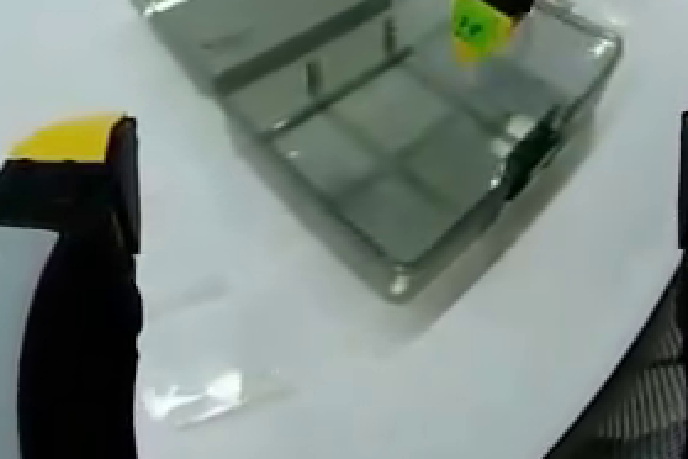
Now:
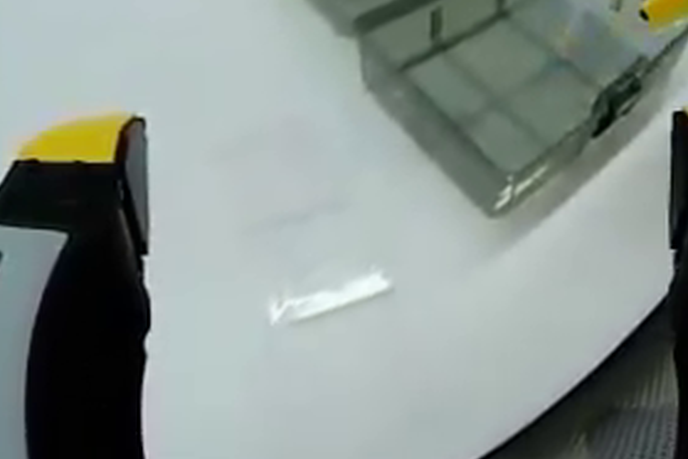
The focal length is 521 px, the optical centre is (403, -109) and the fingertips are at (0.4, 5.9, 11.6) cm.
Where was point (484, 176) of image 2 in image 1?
[371, 259]
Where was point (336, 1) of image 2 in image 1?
[200, 55]
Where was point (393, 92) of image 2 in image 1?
[263, 162]
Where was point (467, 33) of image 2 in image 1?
[353, 85]
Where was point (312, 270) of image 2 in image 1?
[197, 366]
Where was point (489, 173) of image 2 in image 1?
[376, 257]
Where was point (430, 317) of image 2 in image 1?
[334, 417]
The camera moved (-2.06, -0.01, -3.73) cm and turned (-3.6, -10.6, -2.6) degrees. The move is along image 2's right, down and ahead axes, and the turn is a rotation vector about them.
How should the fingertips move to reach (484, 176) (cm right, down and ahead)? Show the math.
In image 1: (371, 259)
Lens distortion: too large to triangulate
Depth by eye ≈ 18.8 cm
Right of the camera ≈ 3.3 cm
Down from the camera ≈ 11.6 cm
Offset = (right, down, depth) − fingertips = (3.3, 11.6, 18.8) − (0.4, 5.9, 11.6) = (2.9, 5.7, 7.2) cm
Would closing now pinch that exact spot? no
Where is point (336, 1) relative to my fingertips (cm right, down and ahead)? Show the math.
In image 1: (200, 55)
Lens distortion: too large to triangulate
Depth by eye ≈ 29.2 cm
Right of the camera ≈ -3.9 cm
Down from the camera ≈ 6.3 cm
Offset = (right, down, depth) − fingertips = (-3.9, 6.3, 29.2) − (0.4, 5.9, 11.6) = (-4.3, 0.4, 17.6) cm
Would closing now pinch that exact spot? no
